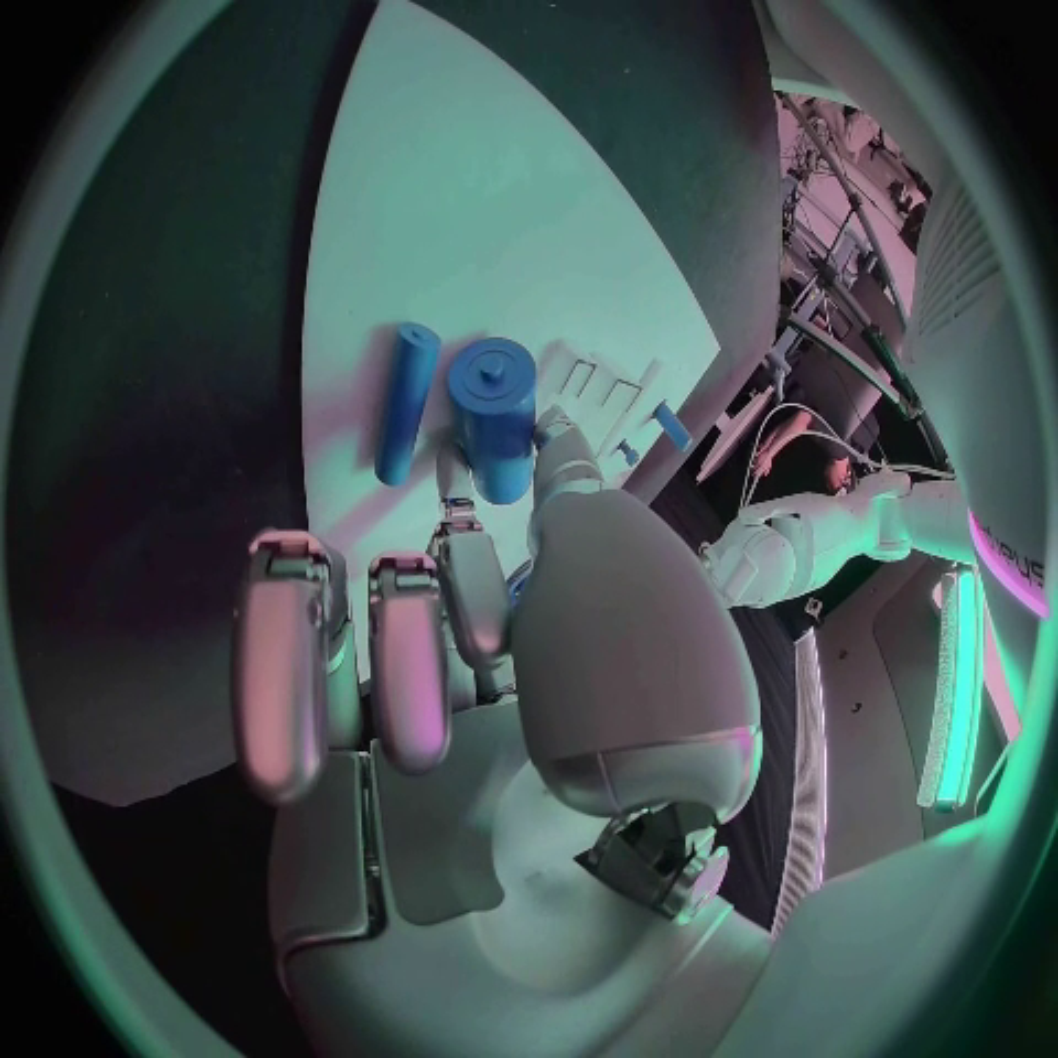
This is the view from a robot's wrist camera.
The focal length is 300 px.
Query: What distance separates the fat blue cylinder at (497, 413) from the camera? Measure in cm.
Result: 10.2 centimetres
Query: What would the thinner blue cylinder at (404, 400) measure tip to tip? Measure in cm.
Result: 5.1 centimetres
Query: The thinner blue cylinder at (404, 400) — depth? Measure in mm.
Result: 91 millimetres
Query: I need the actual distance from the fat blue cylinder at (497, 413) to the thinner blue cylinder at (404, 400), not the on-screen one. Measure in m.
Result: 0.032 metres
